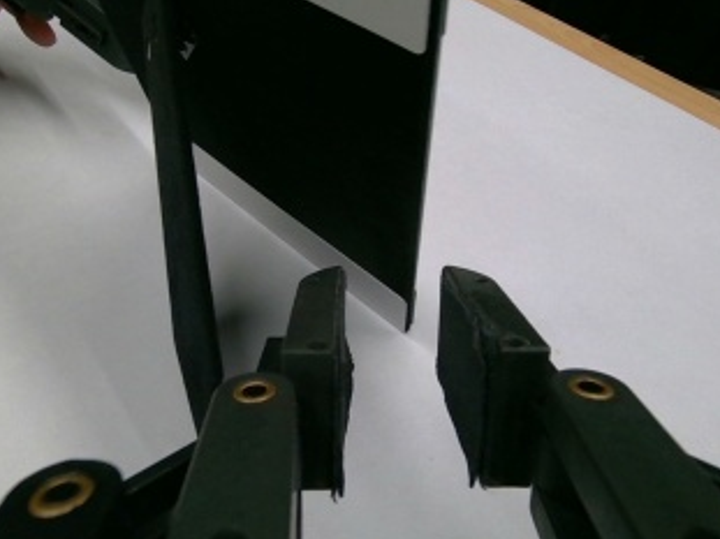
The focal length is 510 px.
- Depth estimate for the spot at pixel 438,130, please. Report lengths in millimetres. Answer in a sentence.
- The camera is separated from the spot at pixel 438,130 by 303 mm.
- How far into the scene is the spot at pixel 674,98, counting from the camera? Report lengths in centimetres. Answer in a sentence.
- The estimated depth of the spot at pixel 674,98 from the camera is 41.1 cm.
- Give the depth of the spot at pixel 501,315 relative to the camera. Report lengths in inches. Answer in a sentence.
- Measured from the camera, the spot at pixel 501,315 is 3.2 in away.
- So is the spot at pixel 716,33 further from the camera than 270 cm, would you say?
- No.
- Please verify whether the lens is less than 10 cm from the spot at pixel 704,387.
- No.
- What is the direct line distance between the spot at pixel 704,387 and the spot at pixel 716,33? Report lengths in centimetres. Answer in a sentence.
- The straight-line distance between the spot at pixel 704,387 and the spot at pixel 716,33 is 195.3 cm.
